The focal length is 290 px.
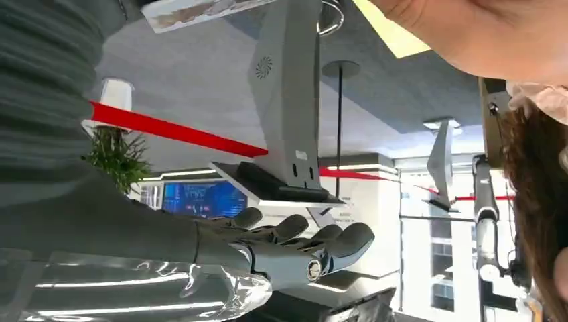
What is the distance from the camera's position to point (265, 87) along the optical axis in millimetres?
1122

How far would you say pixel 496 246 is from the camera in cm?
145.3

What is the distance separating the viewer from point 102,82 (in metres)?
2.596

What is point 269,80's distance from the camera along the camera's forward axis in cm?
111.4
